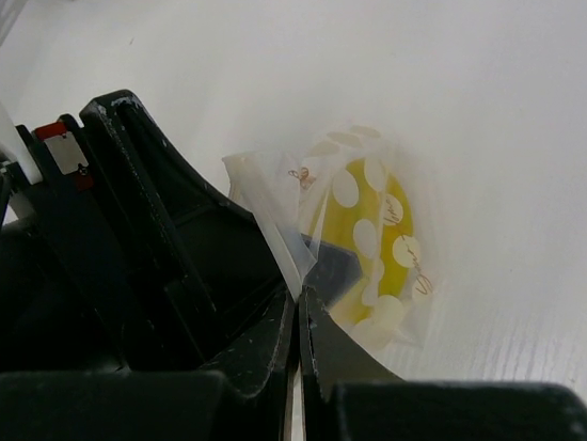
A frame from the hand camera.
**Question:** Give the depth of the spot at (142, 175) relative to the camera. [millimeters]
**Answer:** About 111 mm.

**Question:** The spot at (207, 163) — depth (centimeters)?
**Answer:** Around 31.2 cm.

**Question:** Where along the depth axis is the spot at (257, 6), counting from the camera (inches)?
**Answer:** 13.4 in from the camera.

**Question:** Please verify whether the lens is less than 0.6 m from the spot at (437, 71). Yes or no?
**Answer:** Yes.

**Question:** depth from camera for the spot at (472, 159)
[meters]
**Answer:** It's 0.263 m away.

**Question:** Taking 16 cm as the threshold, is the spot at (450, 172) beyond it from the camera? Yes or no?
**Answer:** Yes.

